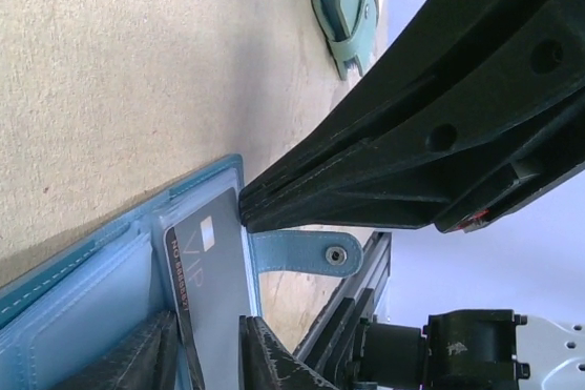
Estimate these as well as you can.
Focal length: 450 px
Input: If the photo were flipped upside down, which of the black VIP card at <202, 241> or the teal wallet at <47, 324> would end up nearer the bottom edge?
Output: the black VIP card
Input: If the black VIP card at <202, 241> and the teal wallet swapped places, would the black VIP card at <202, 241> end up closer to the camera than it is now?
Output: yes
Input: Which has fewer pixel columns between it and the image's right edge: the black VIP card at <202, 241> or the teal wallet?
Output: the black VIP card
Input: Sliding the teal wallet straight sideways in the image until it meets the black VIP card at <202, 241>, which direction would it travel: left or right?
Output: right
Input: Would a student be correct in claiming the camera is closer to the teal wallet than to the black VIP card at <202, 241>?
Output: yes
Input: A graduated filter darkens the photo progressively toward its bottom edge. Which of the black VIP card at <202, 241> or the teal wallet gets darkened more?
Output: the teal wallet
